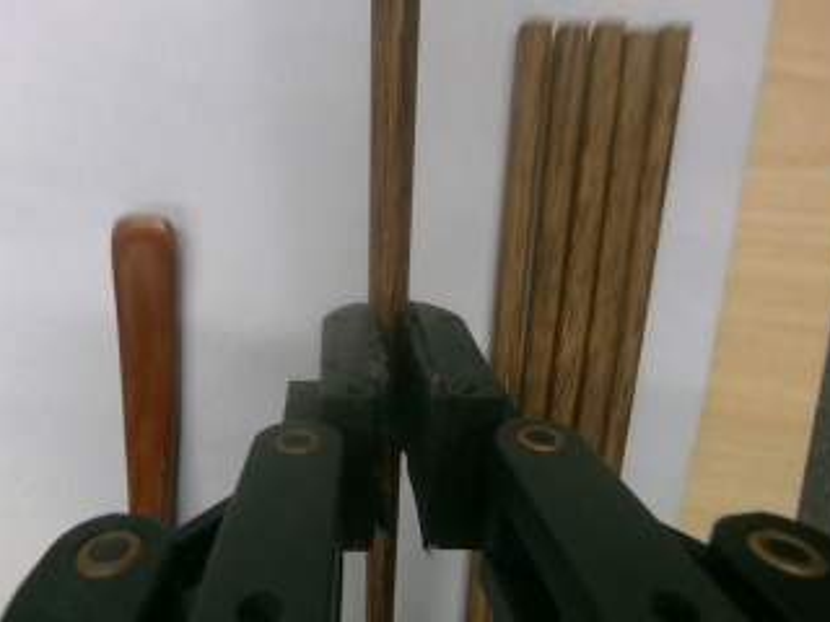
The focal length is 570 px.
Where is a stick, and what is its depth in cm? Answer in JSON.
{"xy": [395, 174], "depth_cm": 8.7}
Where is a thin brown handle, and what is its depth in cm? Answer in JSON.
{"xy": [143, 239], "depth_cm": 13.4}
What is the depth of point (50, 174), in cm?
14.1
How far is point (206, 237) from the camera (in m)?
0.14
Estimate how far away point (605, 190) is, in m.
0.13
